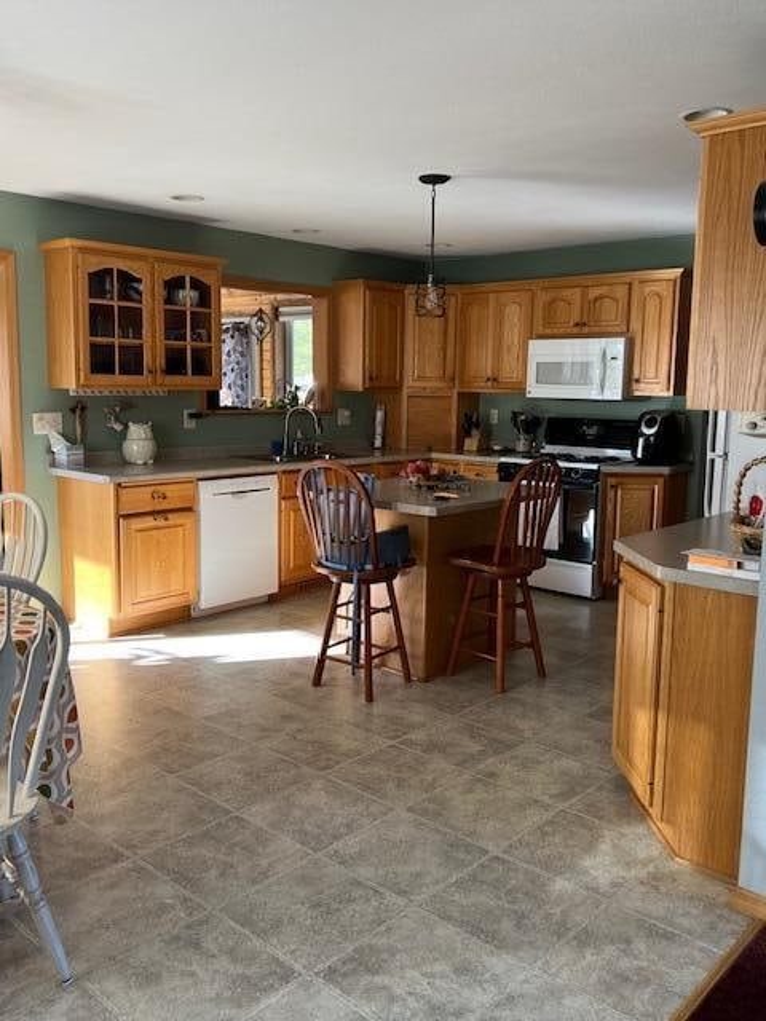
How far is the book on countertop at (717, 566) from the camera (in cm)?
255.3
